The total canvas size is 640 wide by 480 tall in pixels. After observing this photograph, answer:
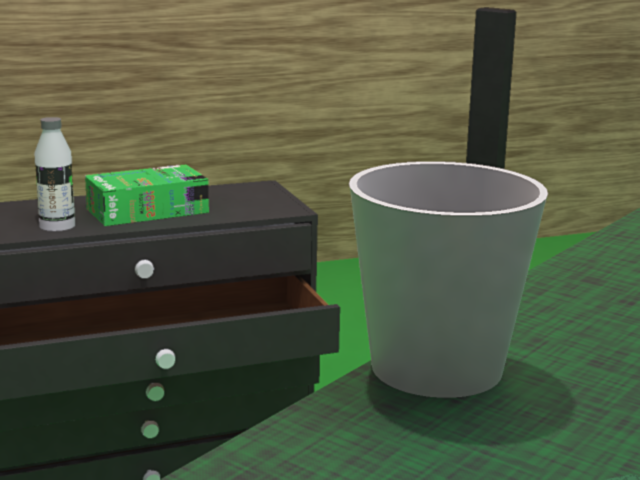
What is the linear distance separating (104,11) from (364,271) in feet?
7.06

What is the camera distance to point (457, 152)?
9.596 ft

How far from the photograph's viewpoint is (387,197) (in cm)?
48.7

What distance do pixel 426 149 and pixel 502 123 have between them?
3.076 ft

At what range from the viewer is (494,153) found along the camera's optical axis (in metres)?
1.97

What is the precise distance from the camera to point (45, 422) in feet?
5.20

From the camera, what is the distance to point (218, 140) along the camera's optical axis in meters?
2.67

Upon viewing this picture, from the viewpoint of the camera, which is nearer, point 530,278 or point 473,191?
point 473,191

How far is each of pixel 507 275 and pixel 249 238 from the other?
1.25m

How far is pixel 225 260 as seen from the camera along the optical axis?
166.5 centimetres

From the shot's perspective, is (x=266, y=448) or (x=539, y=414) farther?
(x=539, y=414)

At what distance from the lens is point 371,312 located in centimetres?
46.0

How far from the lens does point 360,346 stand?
234.9cm

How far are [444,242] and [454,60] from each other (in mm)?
2481

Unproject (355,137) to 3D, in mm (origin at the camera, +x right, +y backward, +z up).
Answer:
(94, -2800, 273)

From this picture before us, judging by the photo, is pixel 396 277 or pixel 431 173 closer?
pixel 396 277

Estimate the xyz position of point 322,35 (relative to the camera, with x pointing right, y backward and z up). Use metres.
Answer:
(0.006, -2.679, 0.521)
